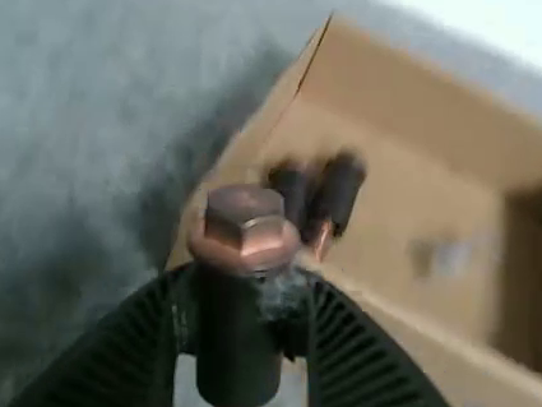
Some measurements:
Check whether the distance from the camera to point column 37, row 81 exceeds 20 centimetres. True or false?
True
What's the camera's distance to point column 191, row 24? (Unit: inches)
12.6 inches
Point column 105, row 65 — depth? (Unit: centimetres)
27.4 centimetres
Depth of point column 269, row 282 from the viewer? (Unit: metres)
0.114 metres
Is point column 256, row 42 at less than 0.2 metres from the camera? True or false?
False
